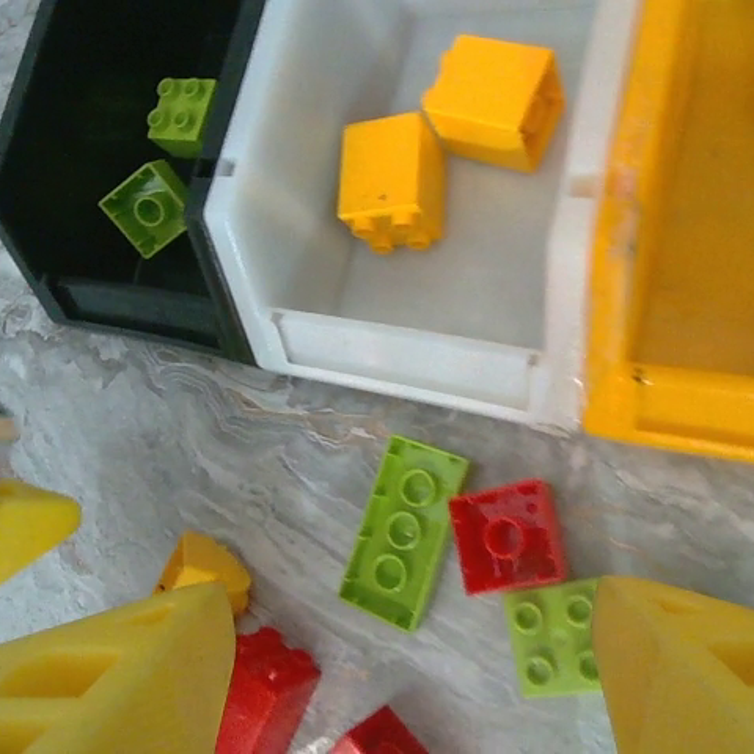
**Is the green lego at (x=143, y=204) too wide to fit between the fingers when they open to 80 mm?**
no

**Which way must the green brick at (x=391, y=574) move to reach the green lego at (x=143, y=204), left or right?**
left

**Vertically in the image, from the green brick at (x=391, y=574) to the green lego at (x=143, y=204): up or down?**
up

